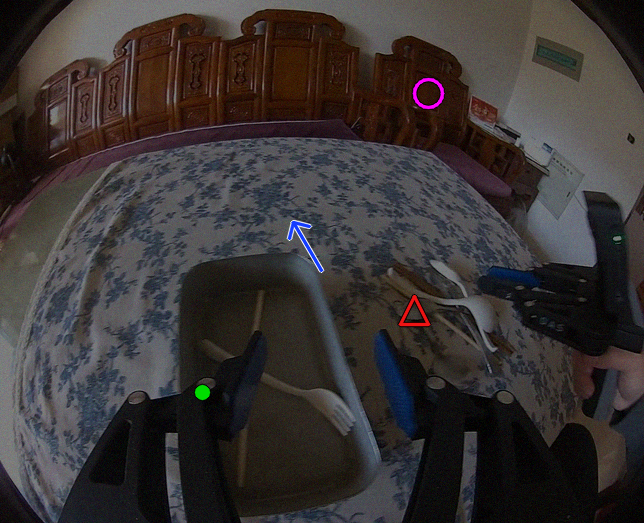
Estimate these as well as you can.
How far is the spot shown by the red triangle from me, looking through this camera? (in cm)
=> About 27.6 cm from the camera.
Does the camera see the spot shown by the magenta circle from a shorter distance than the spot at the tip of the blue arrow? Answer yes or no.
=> no
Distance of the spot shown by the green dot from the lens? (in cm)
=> Depth: 6.8 cm.
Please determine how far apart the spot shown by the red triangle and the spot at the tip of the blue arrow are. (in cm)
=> Close to 20.5 cm.
